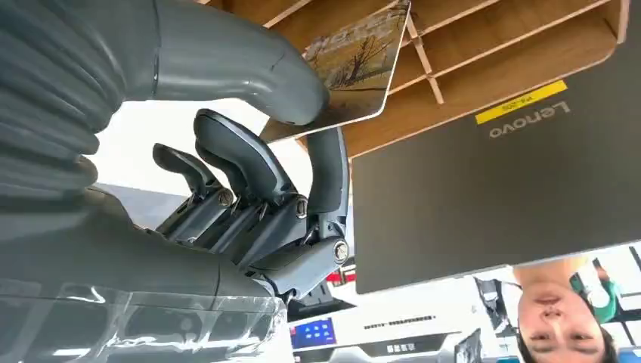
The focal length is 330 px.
Prompt: For the point at (546, 339) and the point at (438, 56), whose distance to the camera is larger?
A. the point at (438, 56)
B. the point at (546, 339)
Response: B

Prompt: For the point at (425, 65) and the point at (551, 307), whose distance to the camera is larger?
A. the point at (425, 65)
B. the point at (551, 307)
Response: B

Prompt: For the point at (314, 308) and the point at (301, 30), whose distance to the camera is larger?
A. the point at (301, 30)
B. the point at (314, 308)
Response: B

Prompt: How far does the camera sit from the point at (540, 72)?
A. 197 millimeters
B. 421 millimeters
C. 92 millimeters
Response: A

Prompt: How far does the point at (438, 56) sit from the point at (540, 72)?
A. 62 millimeters
B. 93 millimeters
Response: A

